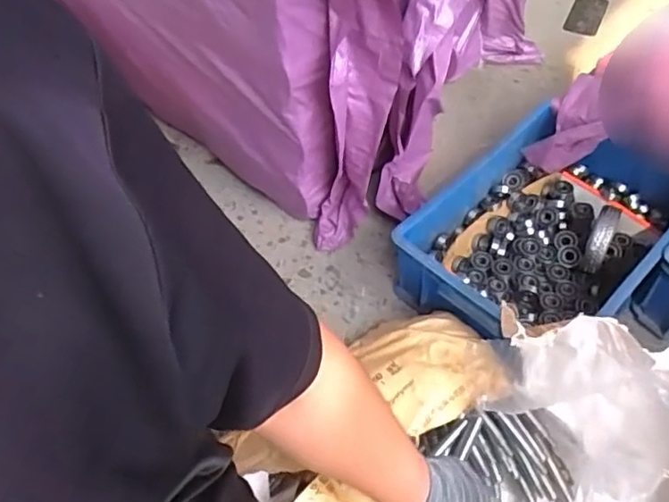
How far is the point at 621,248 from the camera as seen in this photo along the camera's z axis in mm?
950

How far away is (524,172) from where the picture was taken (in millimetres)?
994

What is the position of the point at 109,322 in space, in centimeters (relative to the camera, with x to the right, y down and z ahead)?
(-7.5, 2.4, 20.5)

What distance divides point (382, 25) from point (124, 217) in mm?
656

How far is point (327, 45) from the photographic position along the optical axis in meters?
0.83

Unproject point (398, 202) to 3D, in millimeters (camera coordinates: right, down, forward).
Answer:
(110, -83, 1031)

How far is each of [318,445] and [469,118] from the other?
860 mm

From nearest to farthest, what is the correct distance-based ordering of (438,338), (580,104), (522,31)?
(438,338), (580,104), (522,31)

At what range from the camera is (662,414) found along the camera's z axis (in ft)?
2.02

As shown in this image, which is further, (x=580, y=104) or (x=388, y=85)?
(x=580, y=104)

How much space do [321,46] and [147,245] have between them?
0.68 m

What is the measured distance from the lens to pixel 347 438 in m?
0.47

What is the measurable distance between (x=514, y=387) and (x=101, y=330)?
2.088 feet

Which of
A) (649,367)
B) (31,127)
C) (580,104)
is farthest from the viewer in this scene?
(580,104)

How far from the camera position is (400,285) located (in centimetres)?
95.5

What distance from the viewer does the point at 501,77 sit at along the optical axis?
1217 mm

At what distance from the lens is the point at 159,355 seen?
0.709 feet

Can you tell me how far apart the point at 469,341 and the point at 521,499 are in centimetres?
20.3

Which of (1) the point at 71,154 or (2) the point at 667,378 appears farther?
(2) the point at 667,378

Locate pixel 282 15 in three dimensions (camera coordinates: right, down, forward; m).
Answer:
(-0.062, -0.284, 0.733)

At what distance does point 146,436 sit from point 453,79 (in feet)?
3.58

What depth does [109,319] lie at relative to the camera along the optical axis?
20.4 centimetres

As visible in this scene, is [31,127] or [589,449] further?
[589,449]
